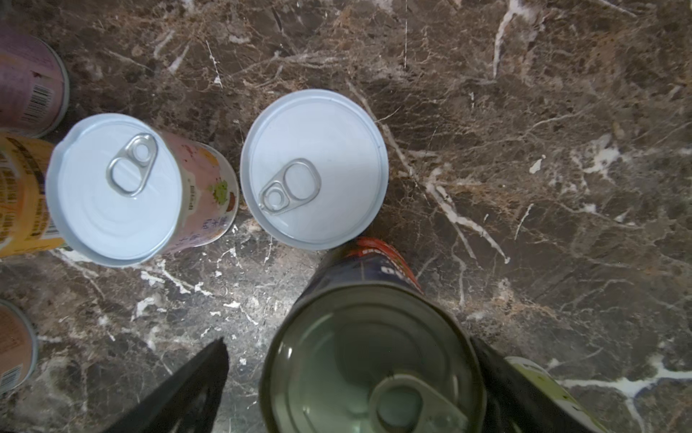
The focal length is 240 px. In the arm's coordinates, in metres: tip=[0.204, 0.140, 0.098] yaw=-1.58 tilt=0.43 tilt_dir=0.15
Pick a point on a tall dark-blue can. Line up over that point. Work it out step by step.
Tall dark-blue can: at (371, 366)
Spot straight below the gripper: (343, 351)
Gap right in the image ≈ 0.010 m
Gap up in the image ≈ 0.006 m (measured parallel to the ground, though from here the point appears below the landing spot)
Image right, in the arm's axes = (cos(yaw), sin(yaw)) = (cos(-1.58), sin(-1.58)) = (-0.009, -1.000)
Image up, in the arm's axes = (-sin(yaw), cos(yaw)) = (1.000, -0.009)
Move = gap right · image right + gap up · image up = 0.010 · (-0.009, -1.000) + 0.006 · (1.000, -0.009) = (0.006, -0.010) m
New position = tip + move = (0.204, 0.140) + (0.006, -0.010) = (0.210, 0.130) m
Distance to move = √(0.006² + (-0.010)²) = 0.012 m
Lined up already (within 0.02 m)? 0.012 < 0.02, so yes
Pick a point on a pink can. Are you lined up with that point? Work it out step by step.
Pink can: at (116, 187)
Spot straight below the gripper: (343, 351)
Gap right in the image ≈ -0.125 m
Gap up in the image ≈ 0.063 m
Image right, in the arm's axes = (cos(yaw), sin(yaw)) = (cos(-1.58), sin(-1.58)) = (-0.009, -1.000)
Image up, in the arm's axes = (-sin(yaw), cos(yaw)) = (1.000, -0.009)
Move = gap right · image right + gap up · image up = -0.125 · (-0.009, -1.000) + 0.063 · (1.000, -0.009) = (0.064, 0.124) m
New position = tip + move = (0.204, 0.140) + (0.064, 0.124) = (0.268, 0.264) m
Distance to move = √(0.064² + 0.124²) = 0.140 m
Lined up (within 0.02 m)? 0.140 ≥ 0.02, so no
